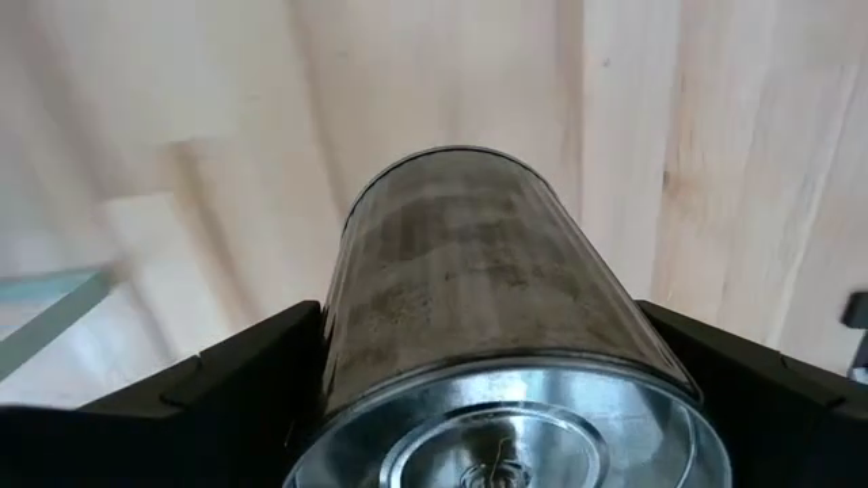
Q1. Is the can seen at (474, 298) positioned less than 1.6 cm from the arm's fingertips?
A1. no

